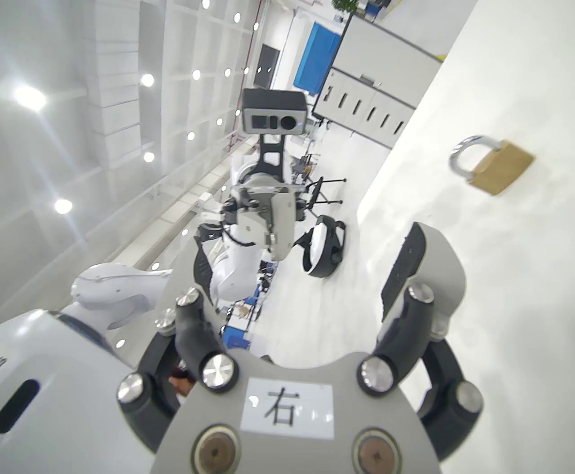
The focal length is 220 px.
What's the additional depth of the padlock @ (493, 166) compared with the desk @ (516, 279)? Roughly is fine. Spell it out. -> Twenty-five millimetres
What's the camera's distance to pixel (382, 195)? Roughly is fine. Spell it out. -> Four hundred thirty-one millimetres
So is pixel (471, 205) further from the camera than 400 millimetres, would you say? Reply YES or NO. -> NO
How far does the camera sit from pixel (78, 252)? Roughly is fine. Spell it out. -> Three thousand three hundred nine millimetres
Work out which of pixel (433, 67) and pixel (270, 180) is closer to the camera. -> Pixel (270, 180)
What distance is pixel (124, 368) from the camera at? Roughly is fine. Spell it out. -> Three hundred thirty-two millimetres
